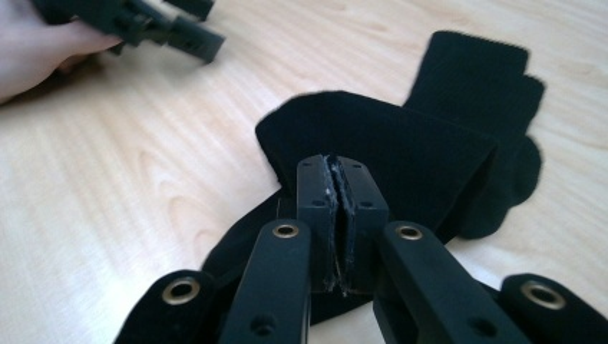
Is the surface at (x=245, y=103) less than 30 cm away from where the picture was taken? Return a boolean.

True

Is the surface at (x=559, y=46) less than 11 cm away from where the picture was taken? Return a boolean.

False

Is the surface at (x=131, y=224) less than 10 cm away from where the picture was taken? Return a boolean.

False

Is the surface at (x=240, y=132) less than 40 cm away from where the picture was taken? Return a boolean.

True

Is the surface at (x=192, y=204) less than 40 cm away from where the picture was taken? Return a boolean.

True

